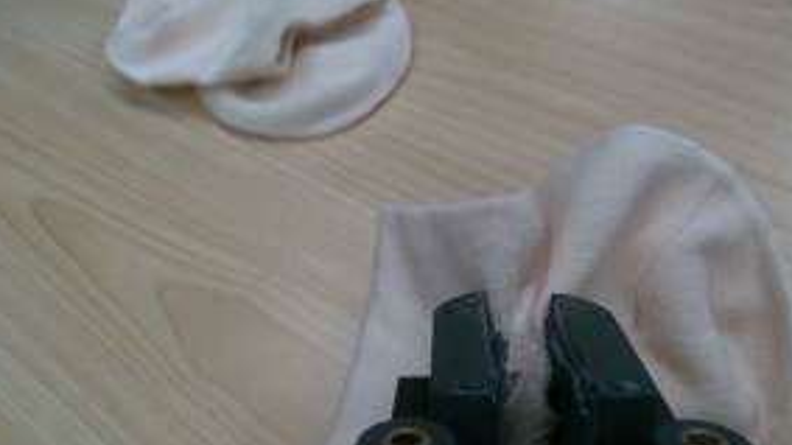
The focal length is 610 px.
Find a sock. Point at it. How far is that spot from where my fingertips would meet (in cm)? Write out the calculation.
Where the fingertips would meet: at (517, 348), depth ≈ 11.2 cm
Sock: at (289, 46), depth ≈ 19.8 cm
Ahead = object depth - fingertip depth = 19.8 - 11.2 = 8.6 cm
Right of the fingertips ≈ -6.7 cm
Down from the fingertips ≈ -9.3 cm
Total distance = sqrt(ahead^2 + right^2 + down^2) = sqrt(8.6^2 + (-6.7)^2 + (-9.3)^2) = 14.3 cm
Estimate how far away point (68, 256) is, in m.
0.173
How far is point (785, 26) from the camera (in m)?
0.219
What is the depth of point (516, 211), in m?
0.131
